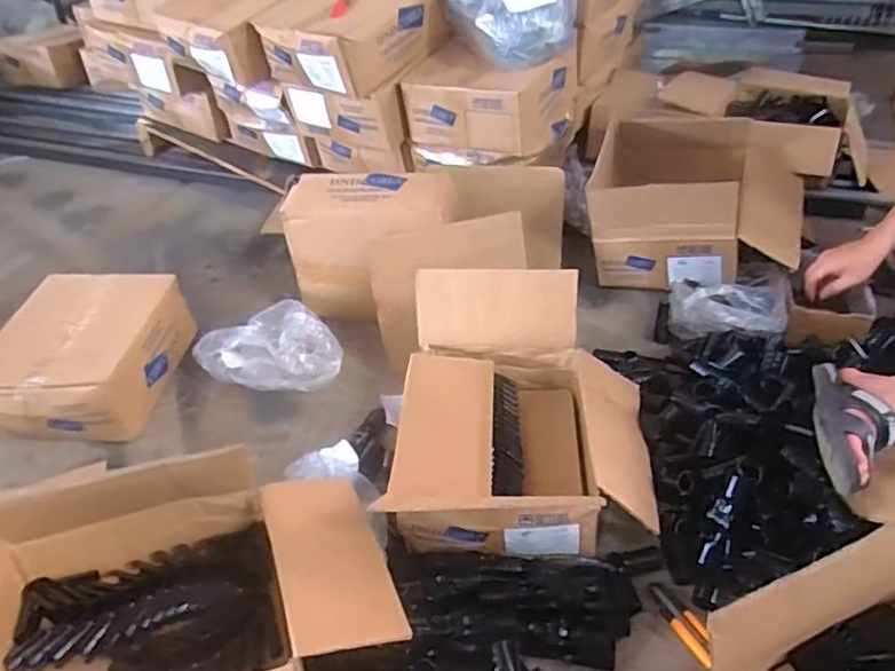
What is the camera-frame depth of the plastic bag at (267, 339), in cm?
120.2
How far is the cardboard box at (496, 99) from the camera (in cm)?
142.3
